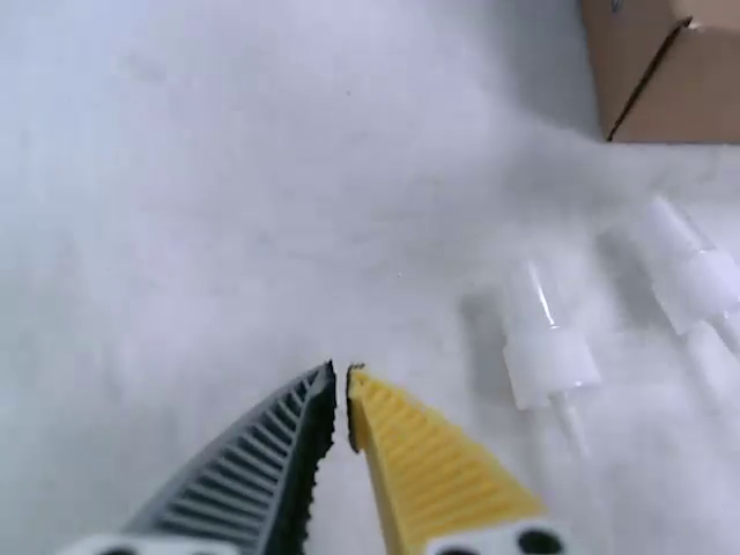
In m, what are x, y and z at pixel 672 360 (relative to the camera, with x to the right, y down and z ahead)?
(0.091, 0.025, 0.159)

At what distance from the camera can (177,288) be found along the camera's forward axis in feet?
0.56

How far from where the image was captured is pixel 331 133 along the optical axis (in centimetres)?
19.4

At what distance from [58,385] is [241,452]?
0.303ft

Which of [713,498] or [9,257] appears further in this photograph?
[9,257]

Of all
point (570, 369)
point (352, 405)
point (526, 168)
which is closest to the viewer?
point (352, 405)

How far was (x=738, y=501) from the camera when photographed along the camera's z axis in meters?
0.14

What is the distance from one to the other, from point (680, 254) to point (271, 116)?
0.15m

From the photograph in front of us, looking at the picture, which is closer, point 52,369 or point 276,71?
point 52,369

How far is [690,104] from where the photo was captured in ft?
0.55

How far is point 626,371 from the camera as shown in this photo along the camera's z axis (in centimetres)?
15.8

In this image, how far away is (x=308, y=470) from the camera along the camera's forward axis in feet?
0.33

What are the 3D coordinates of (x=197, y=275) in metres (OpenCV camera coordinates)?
(-0.057, -0.001, 0.171)

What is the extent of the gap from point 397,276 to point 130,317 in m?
0.09

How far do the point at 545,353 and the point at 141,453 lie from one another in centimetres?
12.1

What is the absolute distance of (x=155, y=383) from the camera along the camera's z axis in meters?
0.16

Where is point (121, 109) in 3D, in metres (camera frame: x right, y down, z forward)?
(-0.095, -0.064, 0.199)

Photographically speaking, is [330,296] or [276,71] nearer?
[330,296]

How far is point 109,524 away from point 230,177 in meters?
0.11

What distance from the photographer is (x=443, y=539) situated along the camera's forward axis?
78 mm

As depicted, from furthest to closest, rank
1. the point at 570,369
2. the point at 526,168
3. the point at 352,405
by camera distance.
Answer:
1. the point at 526,168
2. the point at 570,369
3. the point at 352,405

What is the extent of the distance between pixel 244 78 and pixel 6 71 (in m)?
0.10

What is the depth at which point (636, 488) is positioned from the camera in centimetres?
14.4
